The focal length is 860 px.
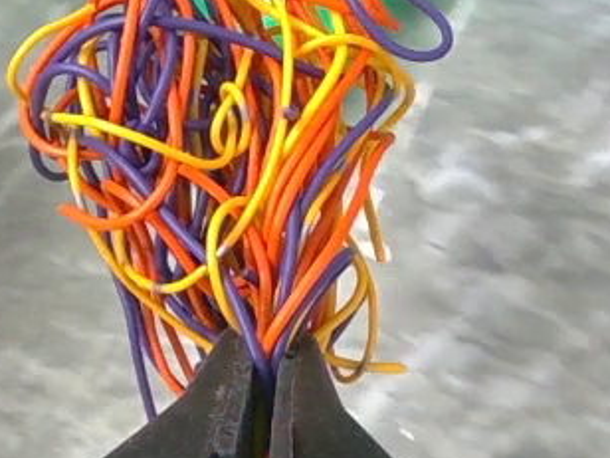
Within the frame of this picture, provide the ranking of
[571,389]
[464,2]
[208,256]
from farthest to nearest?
1. [464,2]
2. [571,389]
3. [208,256]

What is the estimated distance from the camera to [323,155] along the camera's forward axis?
0.461 ft

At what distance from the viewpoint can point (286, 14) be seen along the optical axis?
0.472ft

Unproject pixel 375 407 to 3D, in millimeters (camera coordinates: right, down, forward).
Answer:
(23, 58, 280)

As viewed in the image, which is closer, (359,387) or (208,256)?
(208,256)

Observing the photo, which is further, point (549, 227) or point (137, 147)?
point (549, 227)

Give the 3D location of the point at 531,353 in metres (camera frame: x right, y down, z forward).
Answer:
(0.072, 0.040, 0.272)

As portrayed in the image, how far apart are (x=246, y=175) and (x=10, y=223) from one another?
206mm

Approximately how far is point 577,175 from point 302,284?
174 millimetres

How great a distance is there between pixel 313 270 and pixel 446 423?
155 mm

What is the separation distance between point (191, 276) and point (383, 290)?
0.15 m

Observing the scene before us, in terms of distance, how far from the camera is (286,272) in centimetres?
13.5

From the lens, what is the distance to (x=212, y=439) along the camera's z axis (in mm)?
95

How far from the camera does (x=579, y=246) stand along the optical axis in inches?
10.86

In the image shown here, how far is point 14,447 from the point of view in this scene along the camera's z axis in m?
0.30

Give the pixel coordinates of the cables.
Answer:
[230, 119]

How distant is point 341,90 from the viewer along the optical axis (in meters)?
0.14

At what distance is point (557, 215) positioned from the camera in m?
0.28
